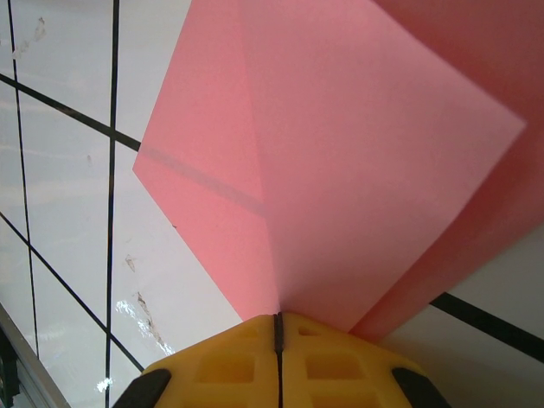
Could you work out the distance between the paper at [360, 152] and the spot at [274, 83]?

About 1.1 inches

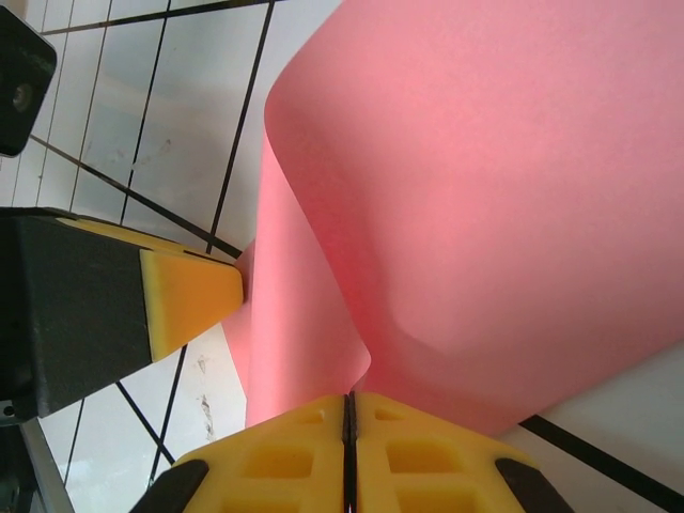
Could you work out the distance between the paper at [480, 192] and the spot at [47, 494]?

About 14.0 inches

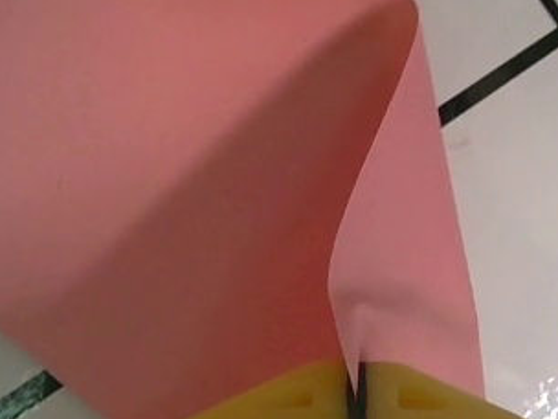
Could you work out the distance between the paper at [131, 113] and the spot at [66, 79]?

About 0.5 inches

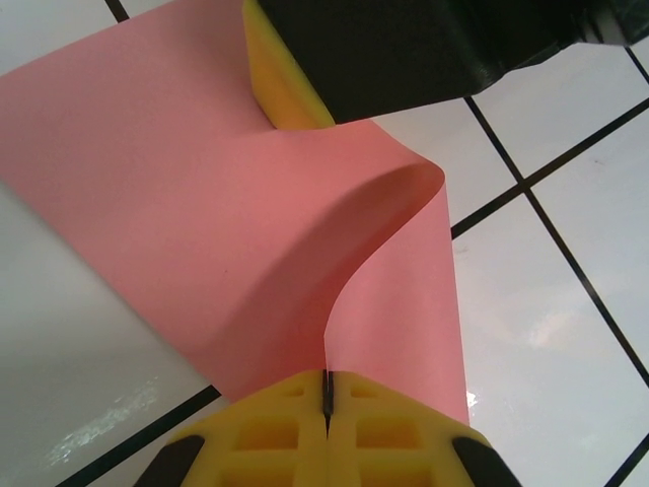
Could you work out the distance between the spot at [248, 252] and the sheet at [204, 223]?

About 0.6 inches

